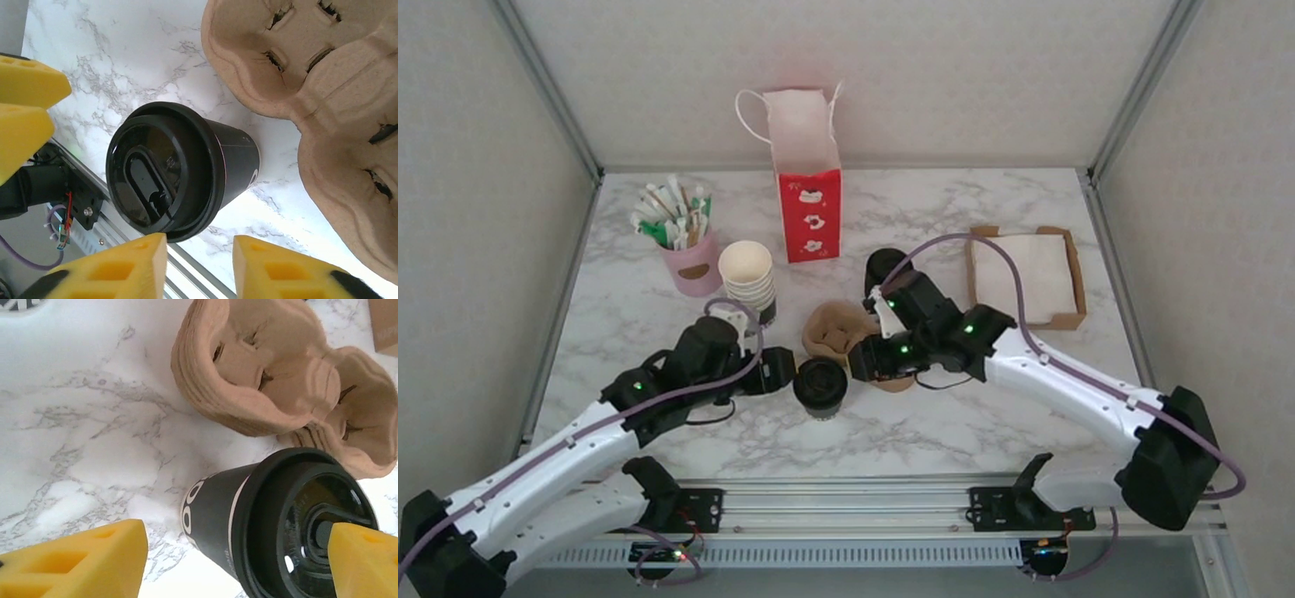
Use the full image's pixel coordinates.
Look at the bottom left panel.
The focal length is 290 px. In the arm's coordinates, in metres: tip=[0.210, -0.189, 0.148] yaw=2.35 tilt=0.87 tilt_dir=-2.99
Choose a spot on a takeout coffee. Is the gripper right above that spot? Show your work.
Takeout coffee: pixel (256, 543)
Going straight down, the gripper lands at: (131, 509)
Gap right in the image ~ 0.028 m
Gap up in the image ~ -0.009 m
Image right, in the arm's axes = (cos(yaw), sin(yaw)) = (cos(2.35), sin(2.35)) = (-0.703, 0.711)
Image up, in the arm's axes = (-sin(yaw), cos(yaw)) = (-0.711, -0.703)
Move = gap right * image right + gap up * image up = 0.028 * (-0.703, 0.711) + (-0.009) * (-0.711, -0.703) = (-0.013, 0.026) m
Goal = tip + move = (0.210, -0.189) + (-0.013, 0.026) = (0.197, -0.163) m
Distance to move = sqrt((-0.013)**2 + 0.026**2) = 0.029 m
Lined up (within 0.02 m)? 0.029 >= 0.02, so no
